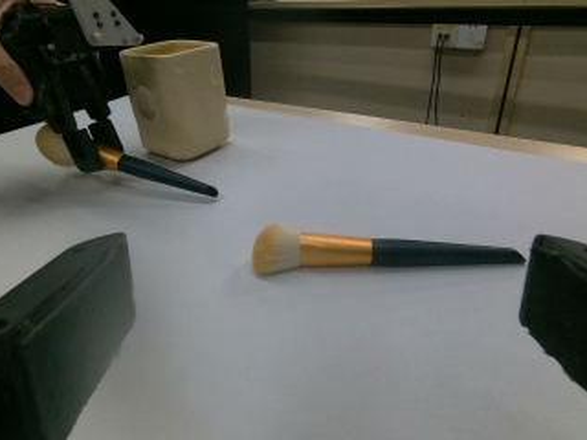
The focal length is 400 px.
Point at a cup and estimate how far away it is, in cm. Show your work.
Pixel: (177, 98)
Edges: (133, 108), (224, 92)
Size in pixels = √((224 - 133)² + (108 - 92)²) = 92 px
Actual size ≈ 9.4 cm
Depth = focal length · actual size / size in pixels = 400 · 9.4 / 92 = 40.9 cm
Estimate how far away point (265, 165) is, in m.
0.403
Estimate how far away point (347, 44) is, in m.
1.513
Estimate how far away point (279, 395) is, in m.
0.183
